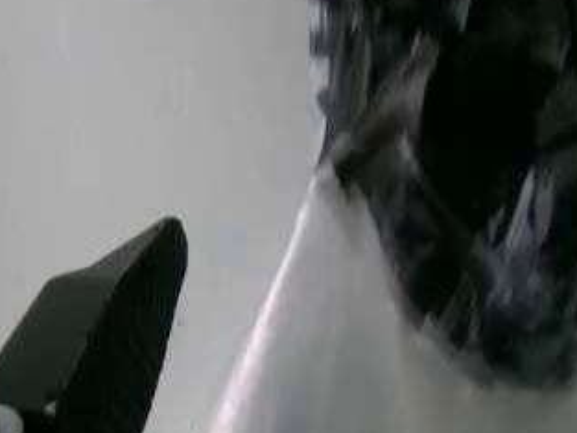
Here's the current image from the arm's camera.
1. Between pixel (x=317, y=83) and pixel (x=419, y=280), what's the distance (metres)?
Approximately 0.067 metres.
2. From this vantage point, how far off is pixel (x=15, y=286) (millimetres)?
Close to 285 millimetres.
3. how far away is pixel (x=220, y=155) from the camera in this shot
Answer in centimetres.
21.6 centimetres from the camera.
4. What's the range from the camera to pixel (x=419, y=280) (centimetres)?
Looks like 14.7 centimetres.
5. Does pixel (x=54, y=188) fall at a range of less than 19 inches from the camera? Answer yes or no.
Yes.
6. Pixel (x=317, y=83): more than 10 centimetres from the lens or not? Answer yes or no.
Yes.
